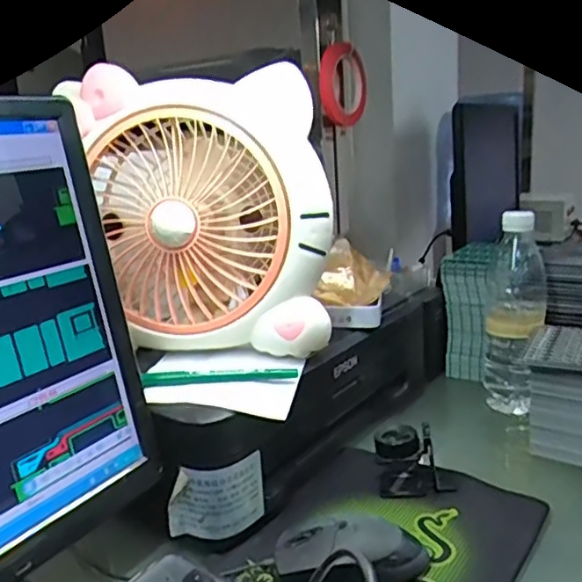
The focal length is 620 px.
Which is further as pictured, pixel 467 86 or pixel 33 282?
pixel 467 86

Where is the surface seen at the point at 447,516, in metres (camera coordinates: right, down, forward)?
(0.131, 0.188, 0.517)

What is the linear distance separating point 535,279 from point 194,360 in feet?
1.258

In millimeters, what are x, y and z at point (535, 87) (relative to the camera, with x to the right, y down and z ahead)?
(725, -603, 1839)

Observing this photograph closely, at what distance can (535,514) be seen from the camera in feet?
1.713

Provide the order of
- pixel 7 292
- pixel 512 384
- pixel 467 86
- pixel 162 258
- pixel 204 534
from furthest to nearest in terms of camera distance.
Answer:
pixel 467 86 > pixel 512 384 > pixel 162 258 > pixel 204 534 > pixel 7 292

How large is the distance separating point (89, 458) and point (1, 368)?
0.309 feet

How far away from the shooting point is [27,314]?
16.10 inches

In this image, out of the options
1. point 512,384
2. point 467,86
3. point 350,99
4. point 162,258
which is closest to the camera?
point 162,258

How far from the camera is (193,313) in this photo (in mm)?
557

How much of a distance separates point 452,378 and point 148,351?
41.0cm

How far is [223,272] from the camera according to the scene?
1.779 feet

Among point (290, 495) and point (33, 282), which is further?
point (290, 495)

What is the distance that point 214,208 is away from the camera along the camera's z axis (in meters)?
0.584

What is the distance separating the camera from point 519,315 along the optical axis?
676 millimetres

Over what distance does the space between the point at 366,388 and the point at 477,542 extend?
25.2 cm

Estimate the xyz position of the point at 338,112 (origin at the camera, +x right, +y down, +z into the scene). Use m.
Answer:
(0.069, -0.262, 0.912)

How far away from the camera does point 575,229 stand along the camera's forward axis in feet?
5.016

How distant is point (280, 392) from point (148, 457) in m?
0.121

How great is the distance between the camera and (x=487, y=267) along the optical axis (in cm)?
74.3

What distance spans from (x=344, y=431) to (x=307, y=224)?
0.254 meters

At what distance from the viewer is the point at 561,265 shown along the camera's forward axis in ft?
2.222

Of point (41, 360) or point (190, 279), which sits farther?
point (190, 279)
